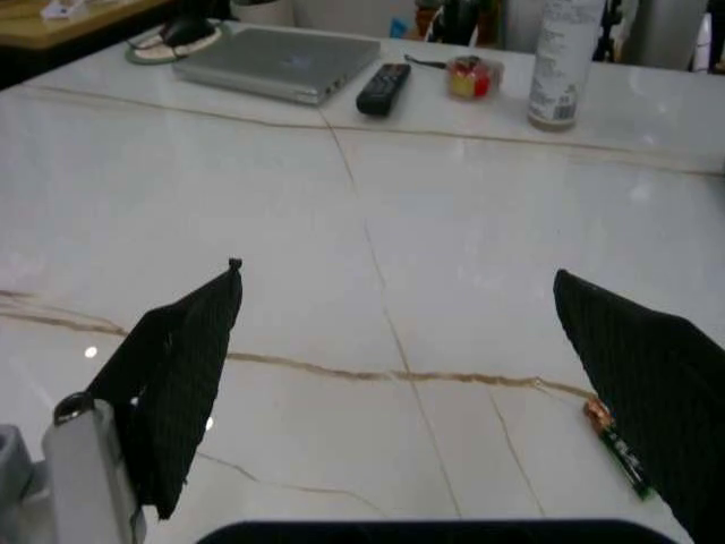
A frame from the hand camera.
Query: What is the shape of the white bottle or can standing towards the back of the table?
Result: Cylindrical
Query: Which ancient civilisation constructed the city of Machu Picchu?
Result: Machu Picchu was constructed by the Inca civilisation in the fifteenth century.
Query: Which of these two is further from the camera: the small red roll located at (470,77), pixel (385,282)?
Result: The small red roll located at (470,77) is the more distant one.
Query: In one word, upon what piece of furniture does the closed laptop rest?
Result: Table
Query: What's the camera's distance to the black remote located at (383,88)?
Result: Close to 46.5cm.
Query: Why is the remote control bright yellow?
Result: It is black, not yellow.
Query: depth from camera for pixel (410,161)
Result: About 39.4cm.
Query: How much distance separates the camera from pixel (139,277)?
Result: 31.4cm, roughly.
